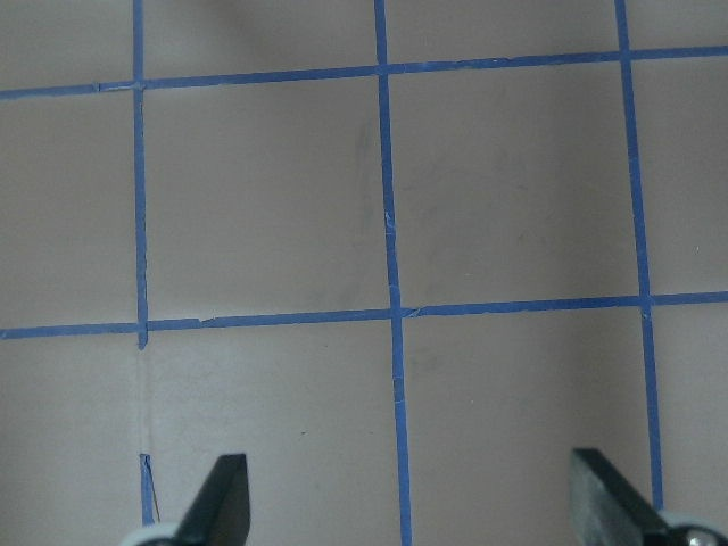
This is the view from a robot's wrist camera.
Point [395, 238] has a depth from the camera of 51.0 cm.
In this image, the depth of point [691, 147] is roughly 50.6 cm.
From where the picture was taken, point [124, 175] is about 51.7 cm away.
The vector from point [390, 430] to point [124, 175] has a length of 35.8 cm.
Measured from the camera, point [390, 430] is 50.3 cm away.
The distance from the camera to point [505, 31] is 51.4 cm.
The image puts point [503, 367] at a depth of 50.3 cm.
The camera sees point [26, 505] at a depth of 50.2 cm.
